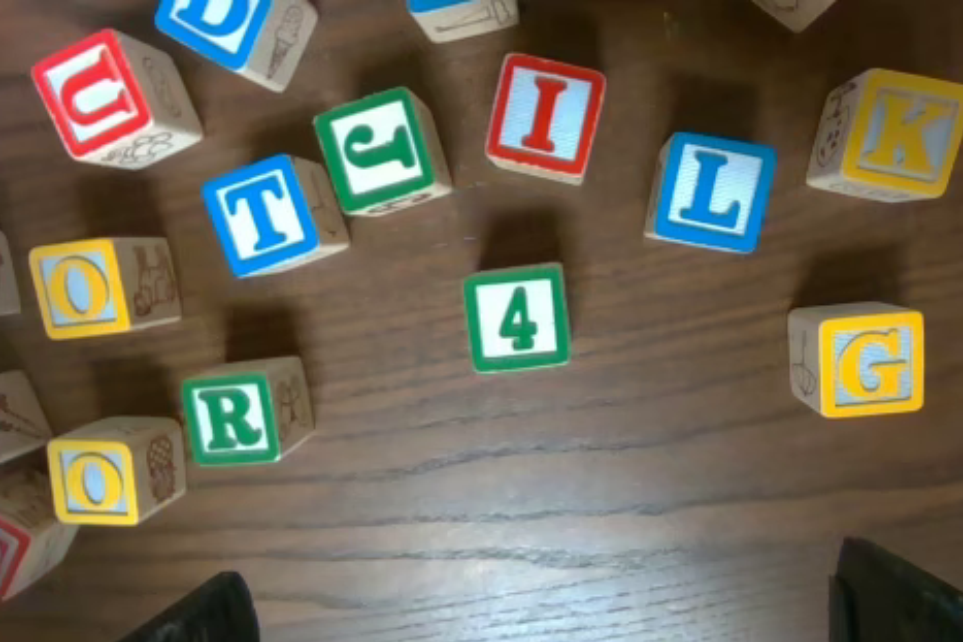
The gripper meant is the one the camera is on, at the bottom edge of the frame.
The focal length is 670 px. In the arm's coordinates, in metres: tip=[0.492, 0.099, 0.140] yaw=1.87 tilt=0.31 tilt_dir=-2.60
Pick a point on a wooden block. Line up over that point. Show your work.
Wooden block: at (114, 95)
Going straight down, the gripper lands at: (556, 413)
Gap right in the image ≈ -0.133 m
Gap up in the image ≈ 0.102 m
Image right, in the arm's axes = (cos(yaw), sin(yaw)) = (cos(1.87), sin(1.87)) = (-0.295, 0.956)
Image up, in the arm's axes = (-sin(yaw), cos(yaw)) = (-0.956, -0.295)
Move = gap right × image right + gap up × image up = -0.133 × (-0.295, 0.956) + 0.102 × (-0.956, -0.295) = (-0.058, -0.157) m
Goal = tip + move = (0.492, 0.099) + (-0.058, -0.157) = (0.434, -0.058) m
Distance to move = √((-0.058)² + (-0.157)²) = 0.167 m
Lined up before the move (within 0.02 m)? 0.167 ≥ 0.02, so no
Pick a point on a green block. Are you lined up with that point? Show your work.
Green block: at (518, 321)
Going straight down, the gripper lands at: (556, 413)
Gap right in the image ≈ -0.011 m
Gap up in the image ≈ 0.035 m
Image right, in the arm's axes = (cos(yaw), sin(yaw)) = (cos(1.87), sin(1.87)) = (-0.295, 0.956)
Image up, in the arm's axes = (-sin(yaw), cos(yaw)) = (-0.956, -0.295)
Move = gap right × image right + gap up × image up = -0.011 × (-0.295, 0.956) + 0.035 × (-0.956, -0.295) = (-0.030, -0.021) m
Goal = tip + move = (0.492, 0.099) + (-0.030, -0.021) = (0.462, 0.078) m
Distance to move = √((-0.030)² + (-0.021)²) = 0.037 m
Lined up (within 0.02 m)? 0.037 ≥ 0.02, so no
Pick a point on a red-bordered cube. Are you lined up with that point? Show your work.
Red-bordered cube: at (551, 91)
Going straight down, the gripper lands at: (556, 413)
Gap right in the image ≈ -0.002 m
Gap up in the image ≈ 0.100 m
Image right, in the arm's axes = (cos(yaw), sin(yaw)) = (cos(1.87), sin(1.87)) = (-0.295, 0.956)
Image up, in the arm's axes = (-sin(yaw), cos(yaw)) = (-0.956, -0.295)
Move = gap right × image right + gap up × image up = -0.002 × (-0.295, 0.956) + 0.100 × (-0.956, -0.295) = (-0.095, -0.031) m
Goal = tip + move = (0.492, 0.099) + (-0.095, -0.031) = (0.397, 0.068) m
Distance to move = √((-0.095)² + (-0.031)²) = 0.100 m
Lined up (within 0.02 m)? 0.100 ≥ 0.02, so no
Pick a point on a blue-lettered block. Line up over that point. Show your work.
Blue-lettered block: at (716, 172)
Going straight down, the gripper lands at: (556, 413)
Gap right in the image ≈ 0.046 m
Gap up in the image ≈ 0.078 m
Image right, in the arm's axes = (cos(yaw), sin(yaw)) = (cos(1.87), sin(1.87)) = (-0.295, 0.956)
Image up, in the arm's axes = (-sin(yaw), cos(yaw)) = (-0.956, -0.295)
Move = gap right × image right + gap up × image up = 0.046 × (-0.295, 0.956) + 0.078 × (-0.956, -0.295) = (-0.088, 0.021) m
Goal = tip + move = (0.492, 0.099) + (-0.088, 0.021) = (0.404, 0.120) m
Distance to move = √((-0.088)² + 0.021²) = 0.090 m
Lined up before the move (within 0.02 m)? 0.090 ≥ 0.02, so no
